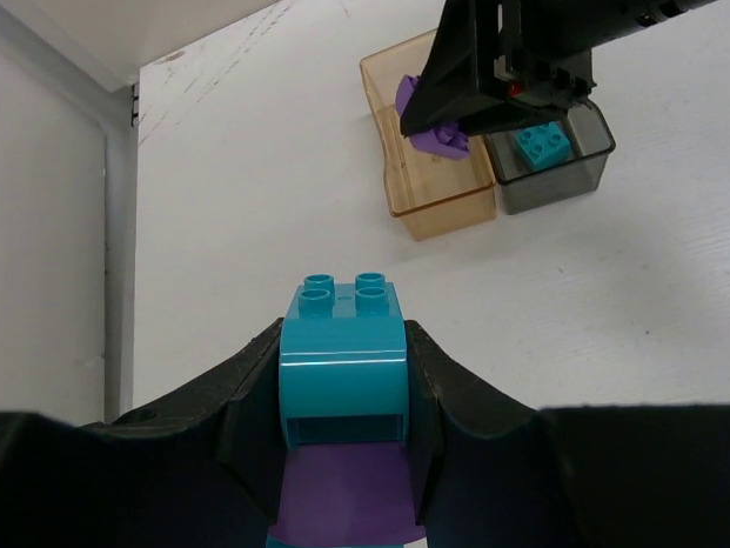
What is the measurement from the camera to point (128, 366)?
1.541ft

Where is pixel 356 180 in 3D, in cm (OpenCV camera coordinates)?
(-0.8, -8.9, 43.9)

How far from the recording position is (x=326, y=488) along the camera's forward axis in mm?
120

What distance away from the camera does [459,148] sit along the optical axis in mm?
302

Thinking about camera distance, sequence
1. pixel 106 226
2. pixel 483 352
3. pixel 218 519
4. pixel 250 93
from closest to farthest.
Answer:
pixel 218 519, pixel 483 352, pixel 250 93, pixel 106 226

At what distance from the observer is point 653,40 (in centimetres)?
38.4

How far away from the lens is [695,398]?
300 mm

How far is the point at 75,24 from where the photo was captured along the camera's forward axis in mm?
548

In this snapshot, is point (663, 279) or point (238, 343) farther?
point (238, 343)

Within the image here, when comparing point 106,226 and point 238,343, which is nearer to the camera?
point 238,343

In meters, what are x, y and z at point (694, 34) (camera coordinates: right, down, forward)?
(0.269, -0.195, 0.374)

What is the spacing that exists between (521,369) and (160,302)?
356mm

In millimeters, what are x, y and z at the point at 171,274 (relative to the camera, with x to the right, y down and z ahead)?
(-203, 1, 480)

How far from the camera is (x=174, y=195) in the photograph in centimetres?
51.4

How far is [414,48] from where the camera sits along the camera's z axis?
1.288 feet

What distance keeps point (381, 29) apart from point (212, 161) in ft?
0.759

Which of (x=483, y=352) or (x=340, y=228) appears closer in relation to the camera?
(x=483, y=352)

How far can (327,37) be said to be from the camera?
510mm

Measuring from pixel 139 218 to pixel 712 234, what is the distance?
0.544m

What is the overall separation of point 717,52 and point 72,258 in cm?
67.2

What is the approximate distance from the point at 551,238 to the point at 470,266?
0.218ft

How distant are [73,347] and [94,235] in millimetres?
154

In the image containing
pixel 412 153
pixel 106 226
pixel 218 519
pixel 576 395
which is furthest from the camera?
pixel 106 226
